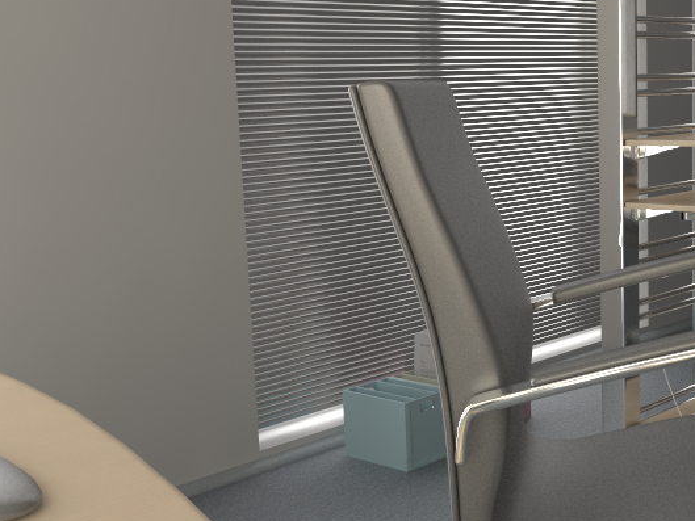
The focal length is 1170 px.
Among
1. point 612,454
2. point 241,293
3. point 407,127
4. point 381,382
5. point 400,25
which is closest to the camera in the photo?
point 407,127

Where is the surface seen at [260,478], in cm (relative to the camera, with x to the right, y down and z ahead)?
(-23, 59, 320)

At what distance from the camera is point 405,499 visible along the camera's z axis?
2.96m

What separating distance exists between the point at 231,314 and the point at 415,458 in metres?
0.64

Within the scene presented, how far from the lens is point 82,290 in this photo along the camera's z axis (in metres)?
2.86

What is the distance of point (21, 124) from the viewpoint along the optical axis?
107 inches

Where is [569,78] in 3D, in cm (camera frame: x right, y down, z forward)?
(82, -67, 424)

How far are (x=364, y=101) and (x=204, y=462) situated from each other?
2.04 m

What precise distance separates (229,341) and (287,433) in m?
0.41

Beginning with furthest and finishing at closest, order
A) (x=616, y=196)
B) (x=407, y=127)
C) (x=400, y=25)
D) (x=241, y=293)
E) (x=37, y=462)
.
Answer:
(x=400, y=25) → (x=241, y=293) → (x=616, y=196) → (x=407, y=127) → (x=37, y=462)

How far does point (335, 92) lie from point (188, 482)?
120 cm

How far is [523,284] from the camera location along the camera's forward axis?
1700 millimetres

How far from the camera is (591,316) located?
445 centimetres

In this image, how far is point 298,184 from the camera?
3385 mm

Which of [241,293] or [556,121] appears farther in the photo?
[556,121]

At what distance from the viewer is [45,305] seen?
2.79m

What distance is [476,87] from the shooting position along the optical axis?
3884 mm

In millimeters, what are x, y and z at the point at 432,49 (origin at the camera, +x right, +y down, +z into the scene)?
(274, -677, 3726)

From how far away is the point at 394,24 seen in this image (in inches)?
142

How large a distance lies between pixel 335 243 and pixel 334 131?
1.09ft

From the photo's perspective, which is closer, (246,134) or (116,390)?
(116,390)

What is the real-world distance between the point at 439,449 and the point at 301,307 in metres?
0.58

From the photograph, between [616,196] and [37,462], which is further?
[616,196]
